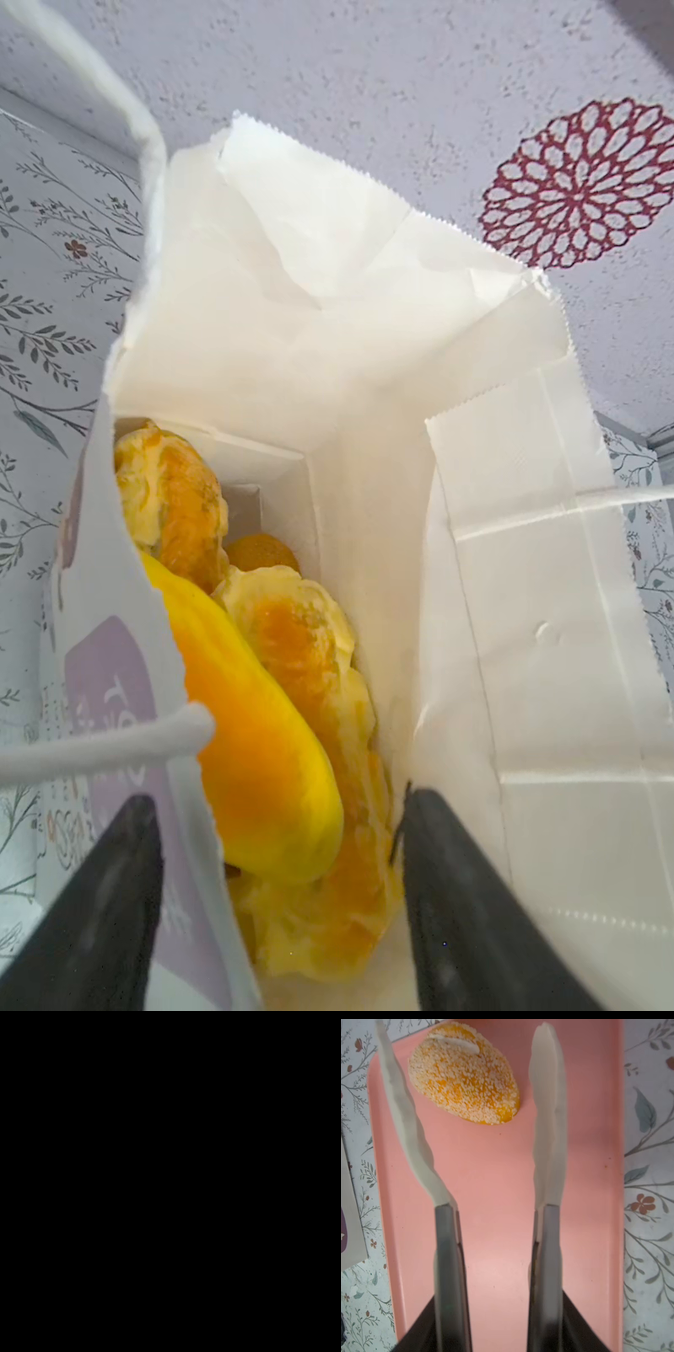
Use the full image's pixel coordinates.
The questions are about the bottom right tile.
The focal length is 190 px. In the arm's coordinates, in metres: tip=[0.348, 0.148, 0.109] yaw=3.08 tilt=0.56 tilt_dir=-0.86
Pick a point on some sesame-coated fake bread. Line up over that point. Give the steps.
Sesame-coated fake bread: pixel (463, 1077)
Spot straight below the gripper: (498, 1287)
Error right in the picture ≈ -0.044 m
Error up in the picture ≈ 0.118 m
Picture right, in the arm's axes = (cos(yaw), sin(yaw)) = (cos(3.08), sin(3.08)) = (-0.998, 0.062)
Picture up, in the arm's axes = (-sin(yaw), cos(yaw)) = (-0.062, -0.998)
Move = error right × picture right + error up × picture up = -0.044 × (-0.998, 0.062) + 0.118 × (-0.062, -0.998) = (0.037, -0.120) m
New position = tip + move = (0.348, 0.148) + (0.037, -0.120) = (0.385, 0.028) m
Distance to move = √(0.037² + (-0.120)²) = 0.126 m
Already lined up (within 0.02 m)? 0.126 ≥ 0.02, so no
